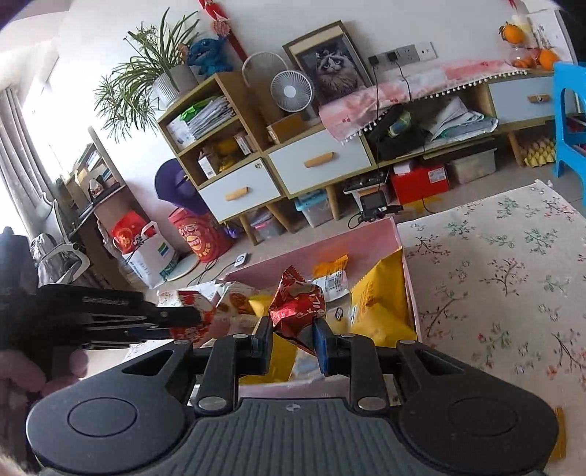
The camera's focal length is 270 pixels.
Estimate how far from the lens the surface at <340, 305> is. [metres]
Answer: It's 0.284 m away.
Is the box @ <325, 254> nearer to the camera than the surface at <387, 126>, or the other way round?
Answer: The box @ <325, 254>, by the look of it.
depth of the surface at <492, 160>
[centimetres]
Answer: The depth is 82.4 cm.
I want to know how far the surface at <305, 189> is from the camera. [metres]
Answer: Roughly 1.081 m from the viewpoint.
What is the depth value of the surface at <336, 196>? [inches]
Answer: Its depth is about 43.9 in.
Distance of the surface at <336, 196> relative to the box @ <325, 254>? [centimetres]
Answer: Approximately 82.4 cm.
